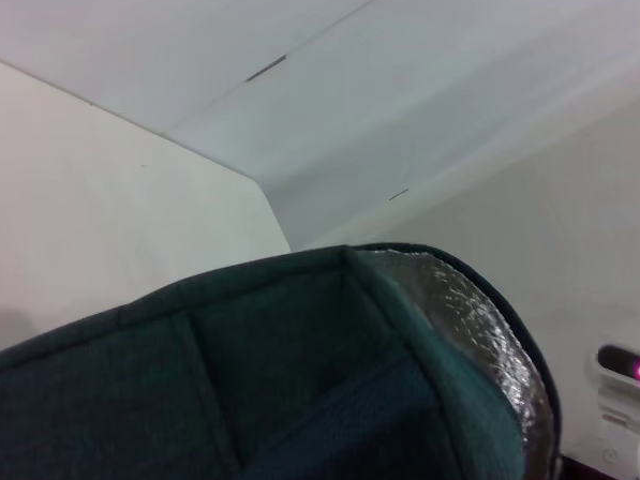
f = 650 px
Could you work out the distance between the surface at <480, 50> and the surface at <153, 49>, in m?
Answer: 0.417 metres
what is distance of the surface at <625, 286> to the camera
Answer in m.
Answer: 1.399 metres
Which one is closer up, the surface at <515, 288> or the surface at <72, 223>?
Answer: the surface at <72, 223>
